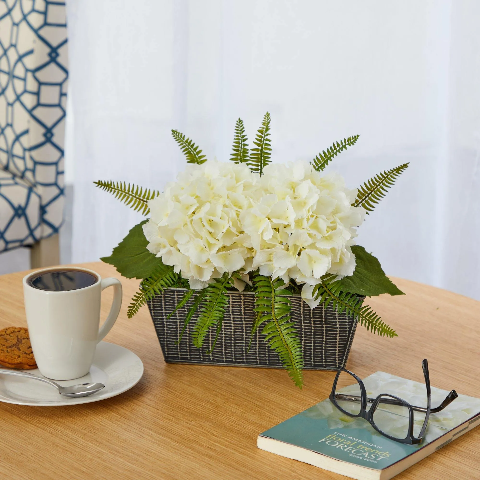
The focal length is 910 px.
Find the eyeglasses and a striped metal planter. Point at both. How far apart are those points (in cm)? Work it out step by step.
Eyeglasses: pixel (384, 406), depth: about 93.4 cm
Striped metal planter: pixel (237, 333), depth: about 104.5 cm
Difference across the image: about 16.3 cm
Depth difference = 104.5 - 93.4 = 11.1 cm
Straight-line distance = sqrt(difference across the image^2 + depth difference^2) = sqrt(16.3^2 + 11.1^2) = 19.7 cm
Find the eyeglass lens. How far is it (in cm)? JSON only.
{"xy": [348, 390], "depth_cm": 96.8}
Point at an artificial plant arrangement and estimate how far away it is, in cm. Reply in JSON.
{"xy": [255, 239], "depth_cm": 96.4}
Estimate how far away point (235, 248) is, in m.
0.98
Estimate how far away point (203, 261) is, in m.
0.97
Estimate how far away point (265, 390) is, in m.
1.00
